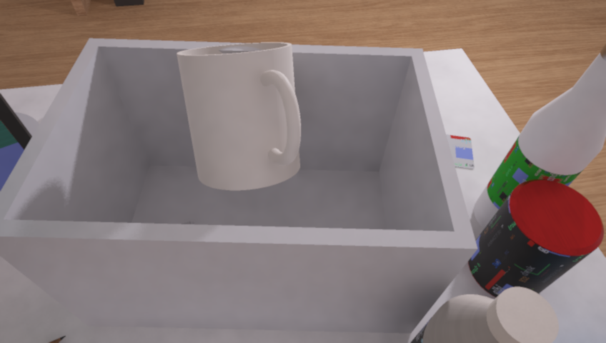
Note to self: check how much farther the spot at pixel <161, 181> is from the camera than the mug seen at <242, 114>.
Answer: I'd say 177 millimeters.
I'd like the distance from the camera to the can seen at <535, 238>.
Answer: 320 millimeters.
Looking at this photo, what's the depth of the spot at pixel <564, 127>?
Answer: Close to 327 millimeters.
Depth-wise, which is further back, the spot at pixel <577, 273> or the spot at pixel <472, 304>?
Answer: Farther: the spot at pixel <577, 273>
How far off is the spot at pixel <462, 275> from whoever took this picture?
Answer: Roughly 414 millimeters.
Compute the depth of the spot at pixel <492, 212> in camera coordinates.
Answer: Close to 426 millimeters.
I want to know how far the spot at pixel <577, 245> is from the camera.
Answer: Around 314 millimeters.
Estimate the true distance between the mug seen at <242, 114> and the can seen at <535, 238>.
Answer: I'd say 248 millimeters.
